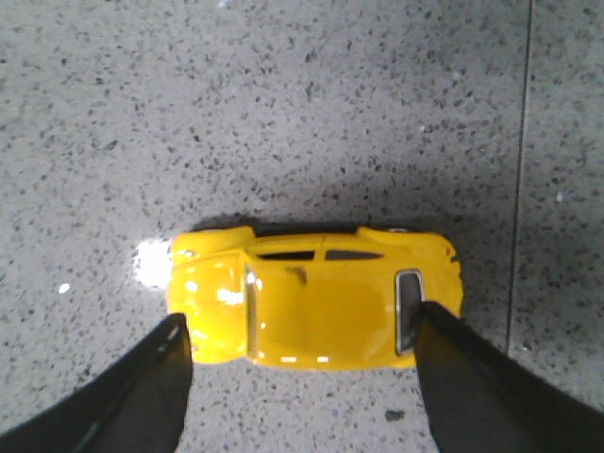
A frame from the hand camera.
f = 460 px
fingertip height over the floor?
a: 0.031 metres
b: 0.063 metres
b: 0.063 metres
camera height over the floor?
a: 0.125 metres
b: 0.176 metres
b: 0.176 metres
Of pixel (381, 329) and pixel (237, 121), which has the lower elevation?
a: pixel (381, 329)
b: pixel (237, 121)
b: pixel (237, 121)
